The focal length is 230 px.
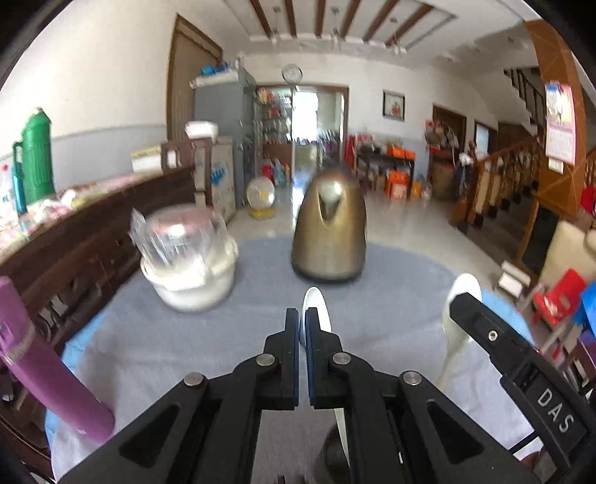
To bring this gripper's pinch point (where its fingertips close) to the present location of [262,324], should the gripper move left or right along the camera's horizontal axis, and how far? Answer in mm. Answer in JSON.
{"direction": "left", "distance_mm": 54}

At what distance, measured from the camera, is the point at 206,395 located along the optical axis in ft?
0.201

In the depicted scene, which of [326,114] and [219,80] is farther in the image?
[326,114]

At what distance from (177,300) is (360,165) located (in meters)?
4.112

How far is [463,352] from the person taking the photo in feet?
0.881

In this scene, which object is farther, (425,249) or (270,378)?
(425,249)

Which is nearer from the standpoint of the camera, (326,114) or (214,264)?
(214,264)

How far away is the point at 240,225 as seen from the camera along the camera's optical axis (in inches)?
87.39

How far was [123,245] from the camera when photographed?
1.443 feet

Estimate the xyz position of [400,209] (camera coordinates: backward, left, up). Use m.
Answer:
(-2.976, -1.467, 0.646)

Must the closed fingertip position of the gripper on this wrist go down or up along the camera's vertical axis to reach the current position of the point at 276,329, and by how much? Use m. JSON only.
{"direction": "down", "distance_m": 0.078}

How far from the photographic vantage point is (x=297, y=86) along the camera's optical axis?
3.387 metres

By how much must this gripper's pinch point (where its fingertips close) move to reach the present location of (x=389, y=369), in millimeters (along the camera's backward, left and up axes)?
(-134, -126, -120)

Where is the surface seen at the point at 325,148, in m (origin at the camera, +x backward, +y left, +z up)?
(-4.205, -0.566, 2.131)

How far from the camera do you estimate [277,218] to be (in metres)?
2.442

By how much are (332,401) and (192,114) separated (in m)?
3.031

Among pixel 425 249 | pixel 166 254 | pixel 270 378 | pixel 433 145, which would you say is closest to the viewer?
pixel 270 378

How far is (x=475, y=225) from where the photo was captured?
2.222 metres

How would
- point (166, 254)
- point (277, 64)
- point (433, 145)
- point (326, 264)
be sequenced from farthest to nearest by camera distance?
point (433, 145), point (277, 64), point (326, 264), point (166, 254)

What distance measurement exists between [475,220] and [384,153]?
1913 mm

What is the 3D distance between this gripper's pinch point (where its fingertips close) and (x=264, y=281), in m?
0.318

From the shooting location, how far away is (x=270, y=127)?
150.06 inches

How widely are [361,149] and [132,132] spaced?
3.487 m

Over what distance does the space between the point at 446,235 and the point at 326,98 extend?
3313 millimetres

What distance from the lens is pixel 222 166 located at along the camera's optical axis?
203.4 centimetres

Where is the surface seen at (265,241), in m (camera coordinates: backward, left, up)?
(-0.597, 0.084, 0.036)

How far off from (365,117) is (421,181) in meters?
1.669
